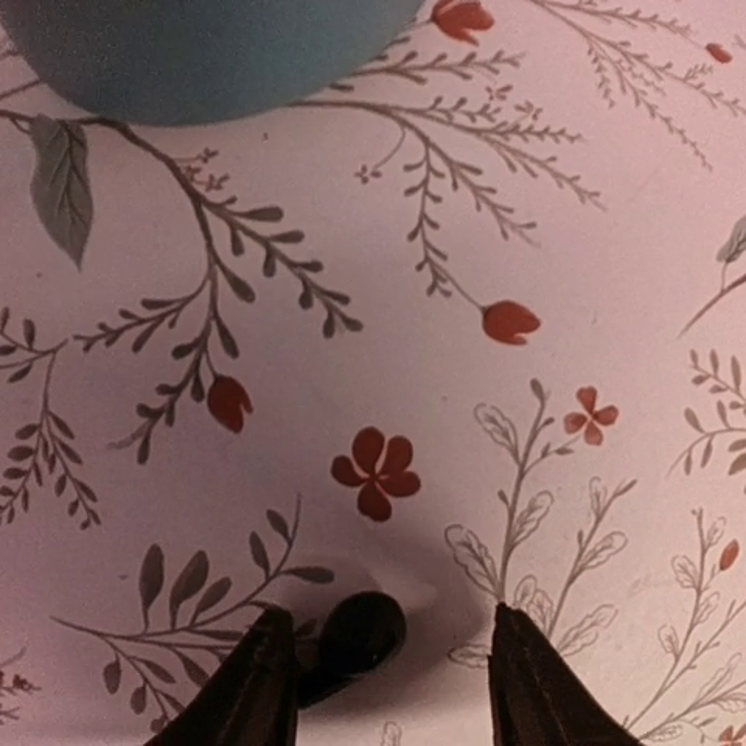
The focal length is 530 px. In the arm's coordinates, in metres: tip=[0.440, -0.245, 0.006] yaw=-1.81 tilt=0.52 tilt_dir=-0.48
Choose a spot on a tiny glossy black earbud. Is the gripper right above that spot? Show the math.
Tiny glossy black earbud: at (355, 637)
Where the gripper would land: (392, 626)
Error right in the picture ~ -0.007 m
Error up in the picture ~ -0.003 m
Picture right, in the arm's axes = (cos(yaw), sin(yaw)) = (cos(-1.81), sin(-1.81)) = (-0.237, -0.972)
Picture up, in the arm's axes = (-sin(yaw), cos(yaw)) = (0.972, -0.237)
Move = error right * picture right + error up * picture up = -0.007 * (-0.237, -0.972) + (-0.003) * (0.972, -0.237) = (-0.001, 0.008) m
Goal = tip + move = (0.440, -0.245) + (-0.001, 0.008) = (0.439, -0.237) m
Distance to move = sqrt((-0.001)**2 + 0.008**2) = 0.008 m
Lined up (within 0.02 m)? 0.008 < 0.02, so yes
